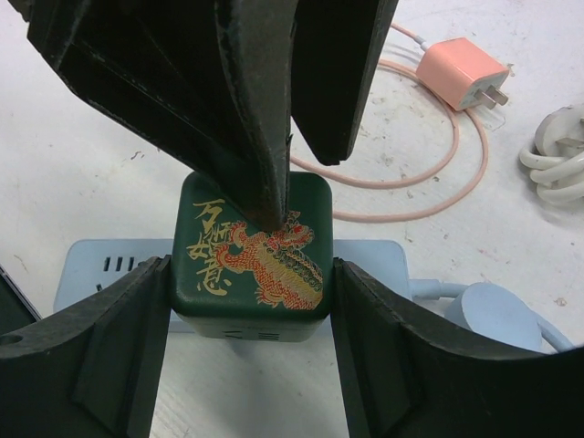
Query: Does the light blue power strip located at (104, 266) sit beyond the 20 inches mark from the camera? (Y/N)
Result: N
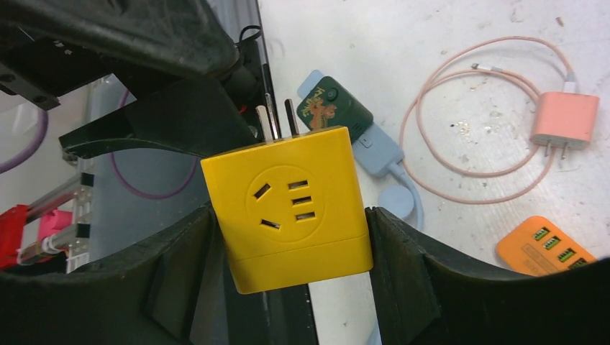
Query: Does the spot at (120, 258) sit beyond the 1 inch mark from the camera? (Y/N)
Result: Y
